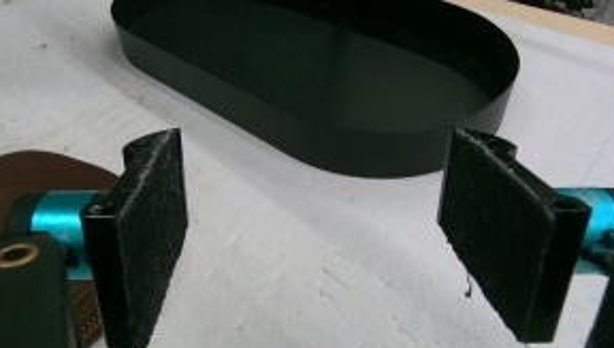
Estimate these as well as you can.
Depth-wise, of the surface at 427,107 and the surface at 574,265, the nearer is the surface at 574,265.
The surface at 280,127 appears at a camera distance of 242 mm.
The surface at 114,169 is at a depth of 246 mm.
The estimated distance from the surface at 22,154 to the surface at 508,58 is 264 mm.
Between the surface at 508,58 and the surface at 22,154, the one that comes first in depth is the surface at 22,154.
The distance from the camera to the surface at 282,99 is 289 mm.
